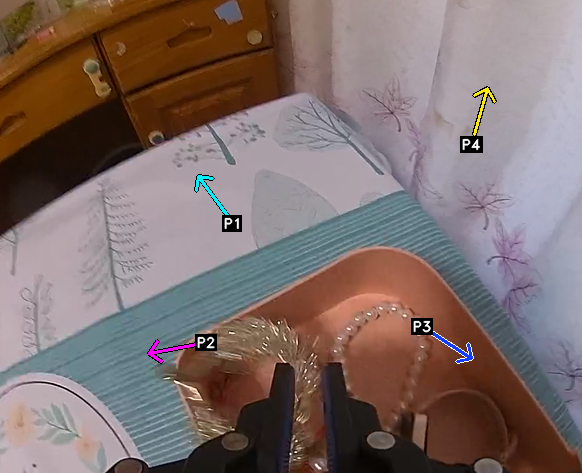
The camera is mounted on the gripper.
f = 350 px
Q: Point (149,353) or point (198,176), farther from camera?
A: point (198,176)
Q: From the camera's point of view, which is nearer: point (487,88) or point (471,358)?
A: point (471,358)
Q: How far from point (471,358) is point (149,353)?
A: approximately 0.184 m
